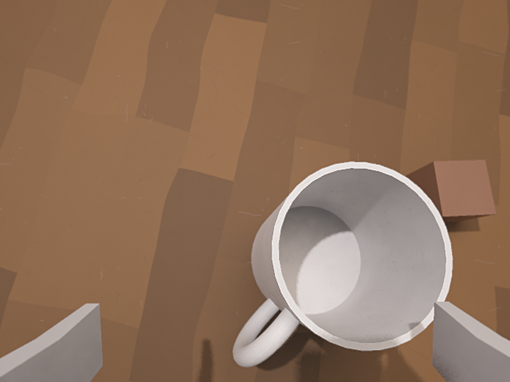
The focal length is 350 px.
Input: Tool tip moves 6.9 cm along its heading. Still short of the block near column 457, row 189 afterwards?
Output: yes
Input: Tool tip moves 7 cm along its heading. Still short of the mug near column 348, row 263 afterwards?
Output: yes
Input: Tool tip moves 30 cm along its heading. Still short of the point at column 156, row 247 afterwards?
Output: no
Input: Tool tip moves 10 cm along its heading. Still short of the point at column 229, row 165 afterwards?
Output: yes
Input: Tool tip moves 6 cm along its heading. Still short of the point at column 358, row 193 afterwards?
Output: yes
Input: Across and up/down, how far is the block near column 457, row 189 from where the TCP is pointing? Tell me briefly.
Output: 13.3 cm right and 3.5 cm up.
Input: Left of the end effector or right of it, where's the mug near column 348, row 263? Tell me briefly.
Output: Right!
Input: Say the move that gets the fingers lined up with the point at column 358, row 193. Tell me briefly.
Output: Roughly 5.6 cm right and 3.5 cm up.
